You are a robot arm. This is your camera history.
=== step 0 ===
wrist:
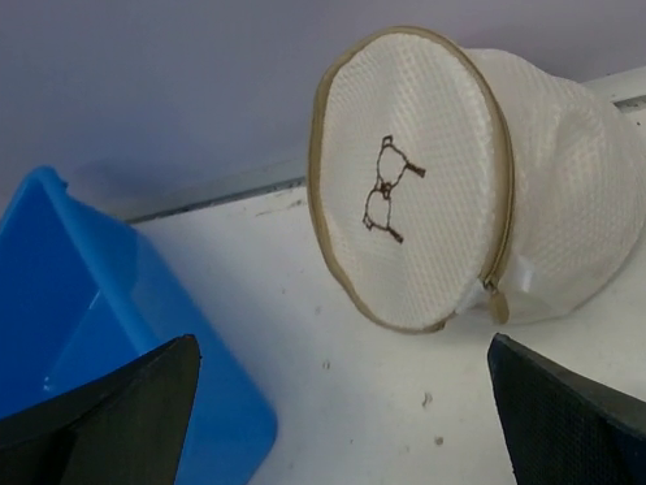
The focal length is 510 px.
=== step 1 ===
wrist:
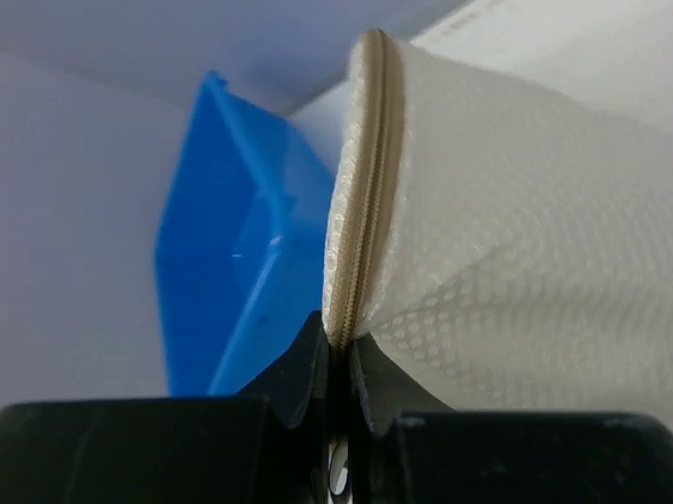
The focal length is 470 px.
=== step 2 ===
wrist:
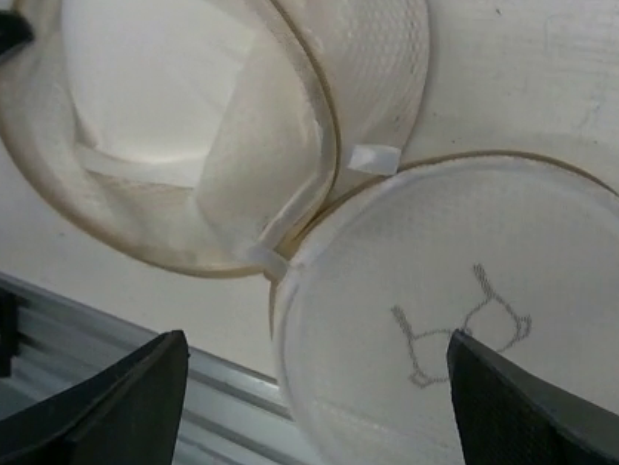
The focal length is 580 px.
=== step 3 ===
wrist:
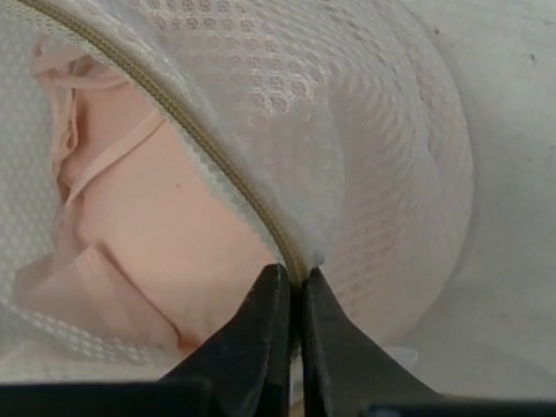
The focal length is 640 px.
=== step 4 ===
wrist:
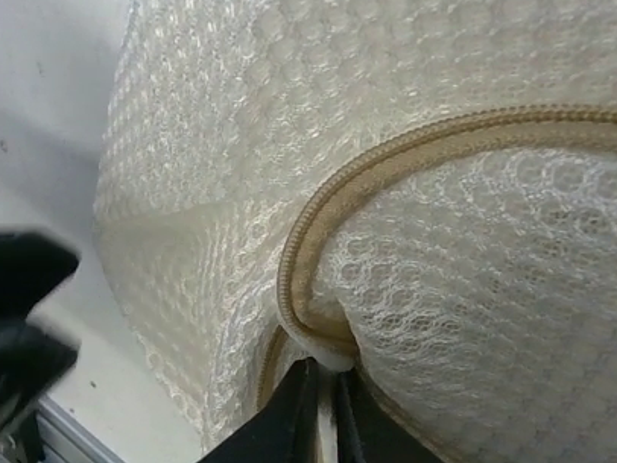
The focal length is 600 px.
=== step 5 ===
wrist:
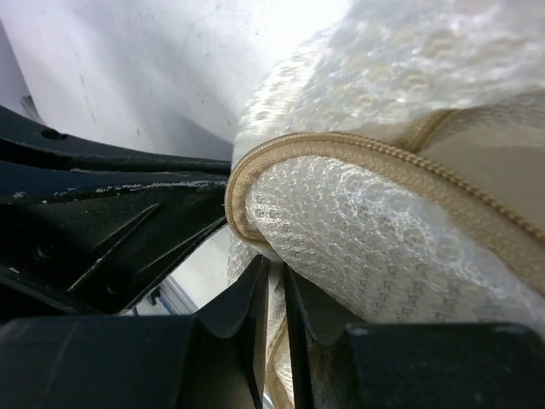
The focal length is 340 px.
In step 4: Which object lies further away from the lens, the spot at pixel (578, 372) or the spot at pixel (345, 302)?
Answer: The spot at pixel (345, 302)
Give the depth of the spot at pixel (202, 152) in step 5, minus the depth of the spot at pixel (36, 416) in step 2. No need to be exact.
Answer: 8 centimetres
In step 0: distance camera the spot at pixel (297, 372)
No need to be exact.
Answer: Roughly 42 centimetres
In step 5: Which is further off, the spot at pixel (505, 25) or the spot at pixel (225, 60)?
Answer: The spot at pixel (225, 60)
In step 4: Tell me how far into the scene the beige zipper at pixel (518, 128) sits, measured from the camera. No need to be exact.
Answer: Roughly 8 centimetres
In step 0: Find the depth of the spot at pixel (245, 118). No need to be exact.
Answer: Roughly 43 centimetres
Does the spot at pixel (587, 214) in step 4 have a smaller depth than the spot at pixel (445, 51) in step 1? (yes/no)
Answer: Yes
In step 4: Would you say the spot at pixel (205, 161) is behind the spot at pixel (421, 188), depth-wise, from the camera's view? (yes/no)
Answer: Yes
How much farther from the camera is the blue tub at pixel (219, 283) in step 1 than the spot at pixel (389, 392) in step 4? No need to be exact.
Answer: 61 centimetres
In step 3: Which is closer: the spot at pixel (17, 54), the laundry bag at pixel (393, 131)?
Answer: The laundry bag at pixel (393, 131)
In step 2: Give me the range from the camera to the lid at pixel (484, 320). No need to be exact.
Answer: Roughly 26 centimetres
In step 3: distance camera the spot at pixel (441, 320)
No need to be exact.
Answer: Roughly 24 centimetres
